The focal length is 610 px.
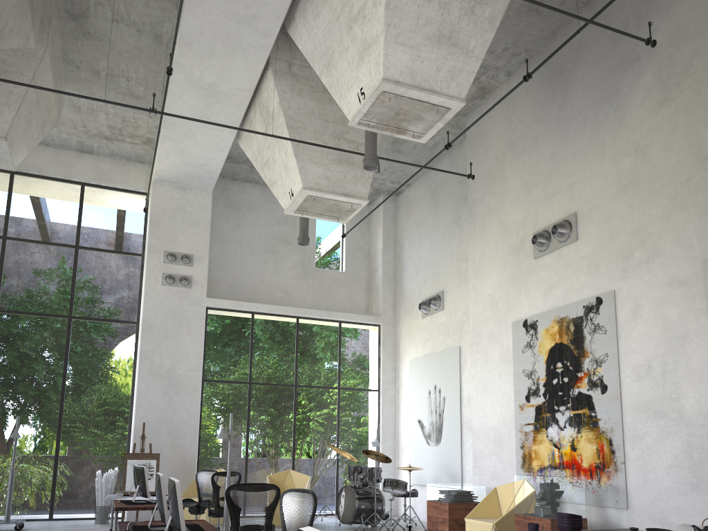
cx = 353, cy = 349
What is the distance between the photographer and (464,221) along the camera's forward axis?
13.4 meters

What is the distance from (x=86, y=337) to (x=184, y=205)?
1626 centimetres

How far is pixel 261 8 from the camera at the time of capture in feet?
28.7

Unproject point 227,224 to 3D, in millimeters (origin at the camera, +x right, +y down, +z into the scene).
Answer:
(-3276, -3243, 15680)

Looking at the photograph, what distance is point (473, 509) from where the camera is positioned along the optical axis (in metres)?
9.58

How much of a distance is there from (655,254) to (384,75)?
4.20 metres

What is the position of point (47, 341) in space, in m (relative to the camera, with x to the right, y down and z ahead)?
(-12.75, -0.34, 25.24)

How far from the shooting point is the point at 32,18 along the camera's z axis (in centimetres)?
805

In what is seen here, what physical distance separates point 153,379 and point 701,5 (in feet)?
38.8

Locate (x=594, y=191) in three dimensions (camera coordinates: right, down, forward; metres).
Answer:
(3.62, -2.38, 9.15)

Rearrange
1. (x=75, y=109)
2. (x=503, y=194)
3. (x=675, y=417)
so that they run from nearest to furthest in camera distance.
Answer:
(x=675, y=417), (x=503, y=194), (x=75, y=109)

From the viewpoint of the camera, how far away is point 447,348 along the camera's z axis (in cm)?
1367

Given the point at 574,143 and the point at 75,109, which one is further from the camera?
the point at 75,109

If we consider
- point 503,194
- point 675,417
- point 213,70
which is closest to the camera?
point 675,417

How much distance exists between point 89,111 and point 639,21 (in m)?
10.5

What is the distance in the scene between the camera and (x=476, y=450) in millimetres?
11514

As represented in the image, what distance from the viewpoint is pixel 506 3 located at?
7.33m

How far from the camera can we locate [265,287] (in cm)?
1581

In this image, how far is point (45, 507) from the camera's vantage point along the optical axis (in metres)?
26.6

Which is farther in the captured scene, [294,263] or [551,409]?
[294,263]

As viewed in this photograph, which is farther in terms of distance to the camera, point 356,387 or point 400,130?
point 356,387

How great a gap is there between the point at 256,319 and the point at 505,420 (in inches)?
939

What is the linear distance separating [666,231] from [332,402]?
26.5 metres
